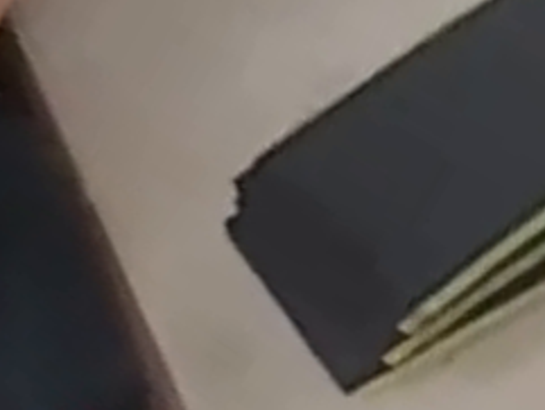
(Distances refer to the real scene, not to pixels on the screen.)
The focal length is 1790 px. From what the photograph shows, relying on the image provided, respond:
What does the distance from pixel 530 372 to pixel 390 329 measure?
0.053 m

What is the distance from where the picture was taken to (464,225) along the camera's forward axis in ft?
2.090

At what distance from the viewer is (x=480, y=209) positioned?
645 millimetres

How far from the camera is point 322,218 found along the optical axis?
0.634 meters

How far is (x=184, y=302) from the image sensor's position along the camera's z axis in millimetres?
638

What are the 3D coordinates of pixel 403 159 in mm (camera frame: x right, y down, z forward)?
(47, -16, 642)

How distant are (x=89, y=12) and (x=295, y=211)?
0.153 metres

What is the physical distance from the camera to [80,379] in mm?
954

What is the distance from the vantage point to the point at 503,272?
2.042ft

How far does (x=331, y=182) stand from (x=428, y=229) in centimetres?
4.0

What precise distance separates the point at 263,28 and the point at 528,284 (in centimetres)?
21.0

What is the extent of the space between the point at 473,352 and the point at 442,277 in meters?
0.028

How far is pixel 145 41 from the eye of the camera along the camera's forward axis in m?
0.757

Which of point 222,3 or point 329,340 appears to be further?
point 222,3

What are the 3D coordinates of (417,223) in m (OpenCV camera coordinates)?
(0.051, 0.006, 0.626)

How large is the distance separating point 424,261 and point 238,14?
0.649ft

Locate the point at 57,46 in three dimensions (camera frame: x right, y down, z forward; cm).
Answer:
(-8.7, -6.4, 73.7)

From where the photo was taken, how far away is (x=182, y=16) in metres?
0.769

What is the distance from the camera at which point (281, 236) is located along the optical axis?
64.1 centimetres

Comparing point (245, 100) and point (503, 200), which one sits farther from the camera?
point (245, 100)

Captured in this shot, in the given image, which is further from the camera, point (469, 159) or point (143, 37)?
point (143, 37)
